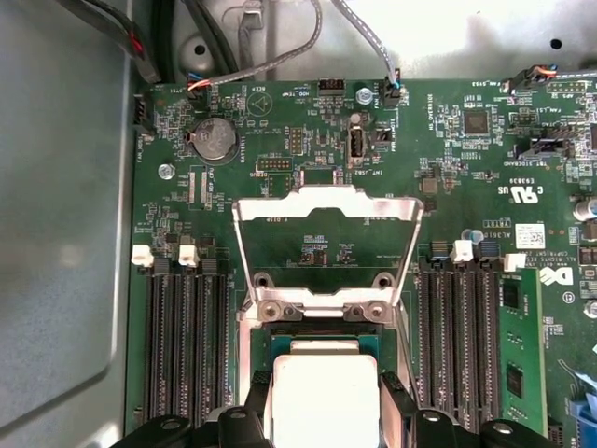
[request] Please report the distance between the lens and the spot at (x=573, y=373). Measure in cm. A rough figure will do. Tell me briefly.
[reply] 16cm from the camera.
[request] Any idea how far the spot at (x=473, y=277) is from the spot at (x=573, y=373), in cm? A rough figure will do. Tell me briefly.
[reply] About 6cm.
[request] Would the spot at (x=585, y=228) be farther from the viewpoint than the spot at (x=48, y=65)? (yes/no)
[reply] Yes
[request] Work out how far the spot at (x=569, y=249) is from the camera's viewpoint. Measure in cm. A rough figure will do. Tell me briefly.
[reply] Maybe 17cm.
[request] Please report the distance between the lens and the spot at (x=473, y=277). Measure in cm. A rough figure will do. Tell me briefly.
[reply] That's 16cm.
